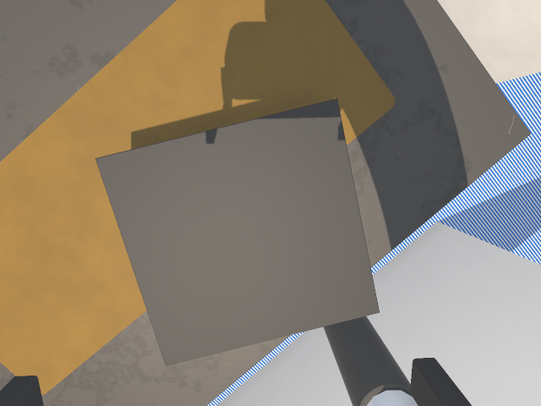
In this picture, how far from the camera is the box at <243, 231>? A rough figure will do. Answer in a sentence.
The depth is 319mm.
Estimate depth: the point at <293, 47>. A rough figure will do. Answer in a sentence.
It's roughly 375mm from the lens.
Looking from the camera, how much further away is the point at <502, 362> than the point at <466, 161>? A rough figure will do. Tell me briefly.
Roughly 169mm.
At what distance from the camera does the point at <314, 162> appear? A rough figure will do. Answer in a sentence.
That's 310mm.
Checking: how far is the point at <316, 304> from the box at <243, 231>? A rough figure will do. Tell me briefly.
approx 108mm
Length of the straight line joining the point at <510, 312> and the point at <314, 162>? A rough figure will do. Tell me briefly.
598mm
